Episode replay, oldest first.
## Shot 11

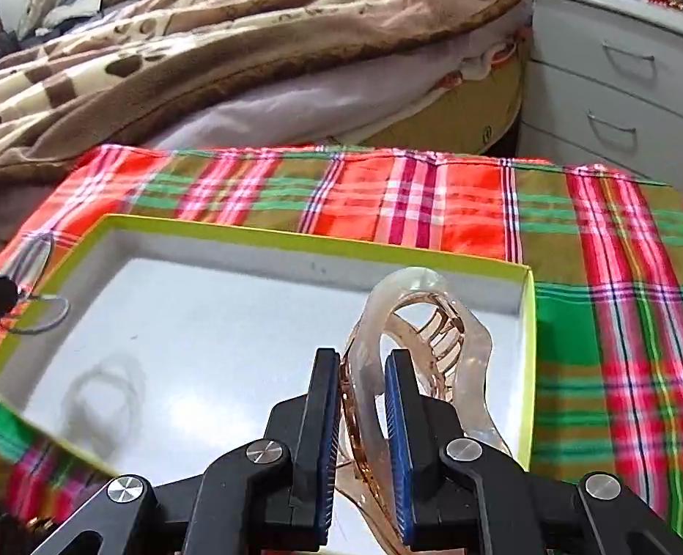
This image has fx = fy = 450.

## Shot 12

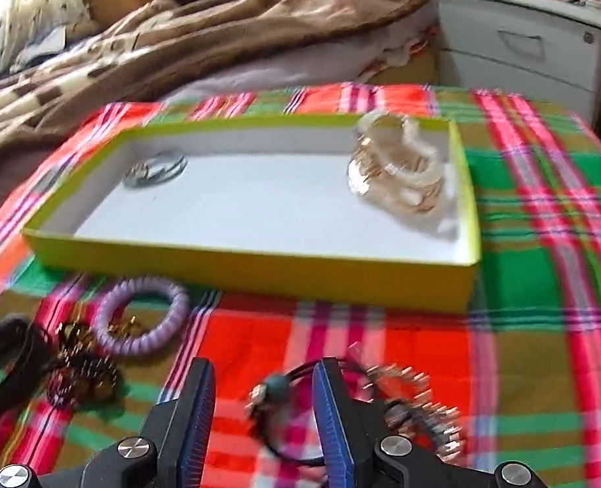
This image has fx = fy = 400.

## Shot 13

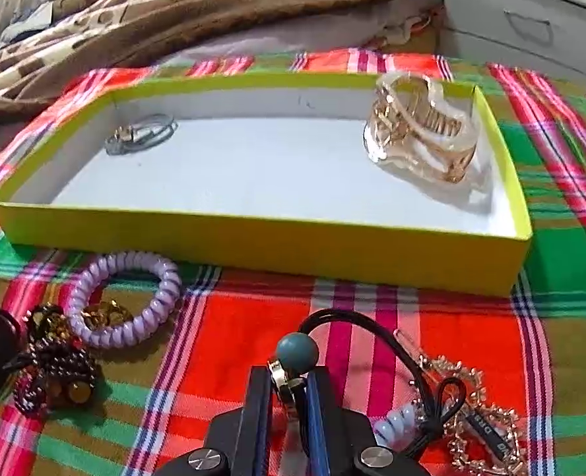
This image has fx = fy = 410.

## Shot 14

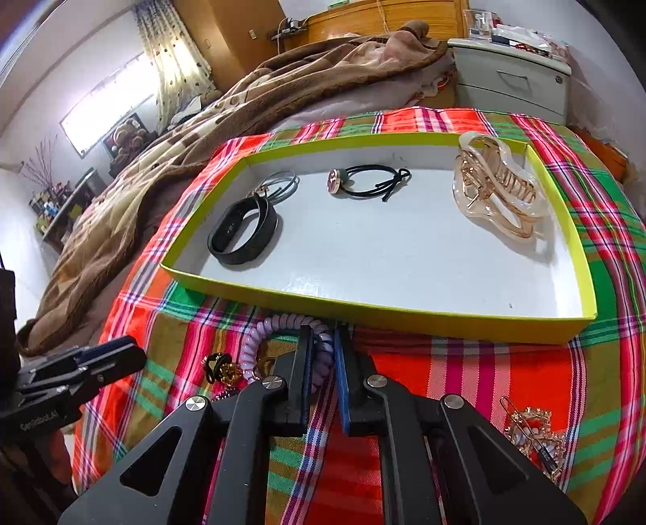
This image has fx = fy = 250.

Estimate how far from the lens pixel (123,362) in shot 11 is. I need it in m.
0.234 m

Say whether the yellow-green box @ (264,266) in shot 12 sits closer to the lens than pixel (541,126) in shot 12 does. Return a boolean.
True

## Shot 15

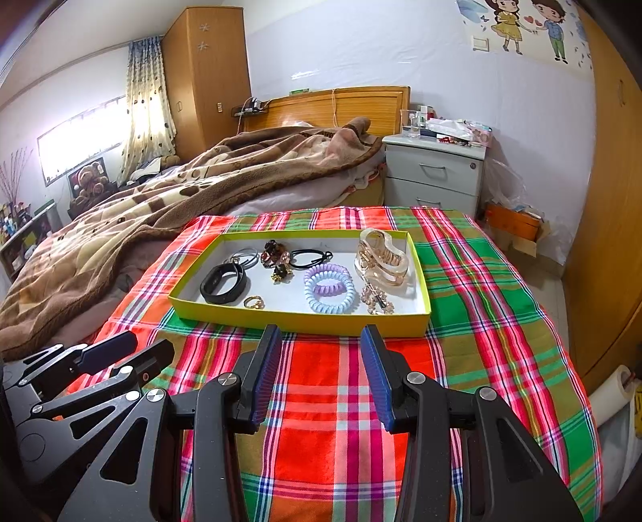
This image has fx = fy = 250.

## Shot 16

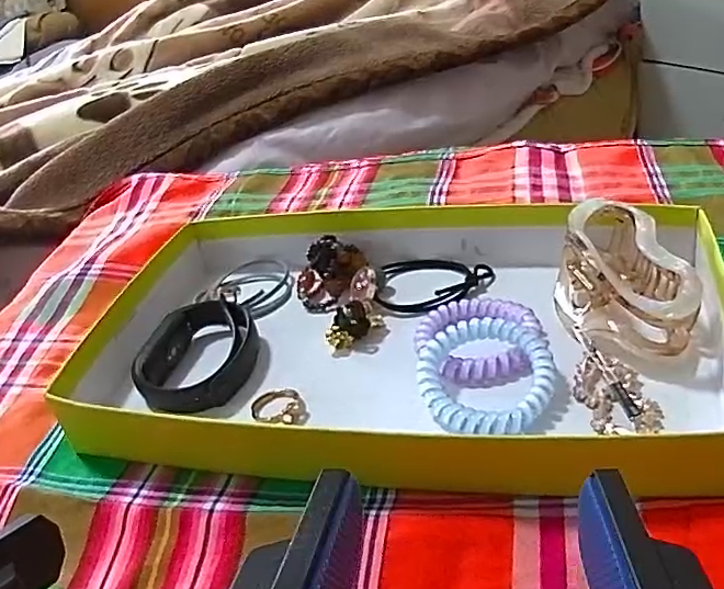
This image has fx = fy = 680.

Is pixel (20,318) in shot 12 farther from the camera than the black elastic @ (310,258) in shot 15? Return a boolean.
False

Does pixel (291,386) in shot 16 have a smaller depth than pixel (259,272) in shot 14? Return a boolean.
False

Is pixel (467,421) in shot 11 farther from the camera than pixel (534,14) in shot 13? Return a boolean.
False

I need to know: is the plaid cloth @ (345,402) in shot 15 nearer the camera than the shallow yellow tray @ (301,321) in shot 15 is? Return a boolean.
True

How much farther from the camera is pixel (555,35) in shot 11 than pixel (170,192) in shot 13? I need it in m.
0.436 m

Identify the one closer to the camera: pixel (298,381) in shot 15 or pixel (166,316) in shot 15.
Pixel (298,381) in shot 15

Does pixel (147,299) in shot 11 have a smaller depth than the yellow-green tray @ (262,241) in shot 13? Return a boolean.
False

